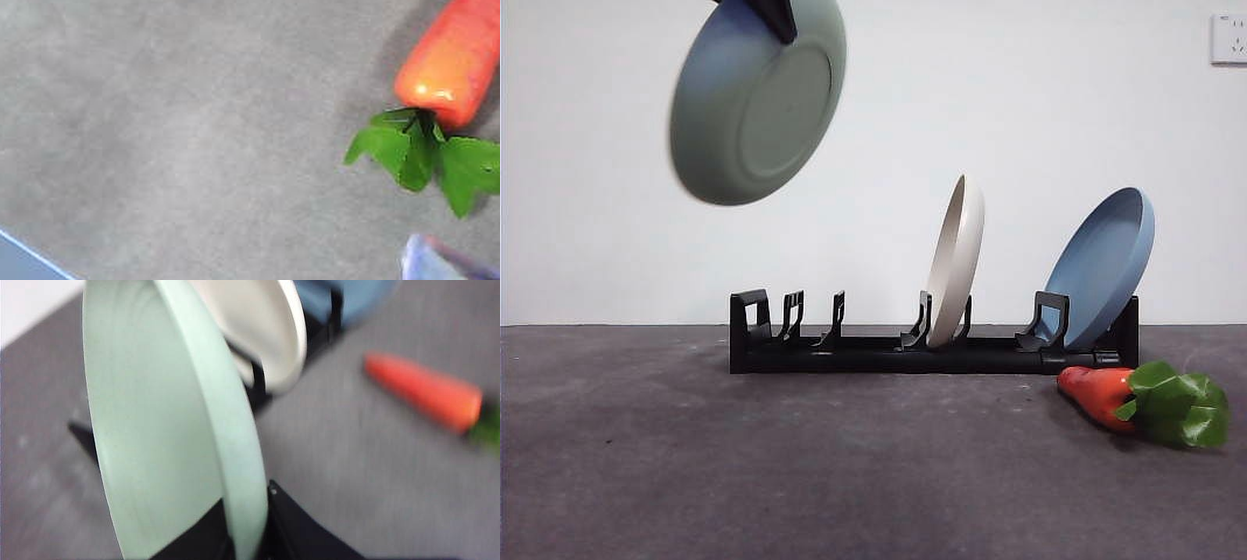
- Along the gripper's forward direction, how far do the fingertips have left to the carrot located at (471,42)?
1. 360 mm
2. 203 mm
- 2
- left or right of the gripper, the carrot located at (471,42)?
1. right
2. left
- 1
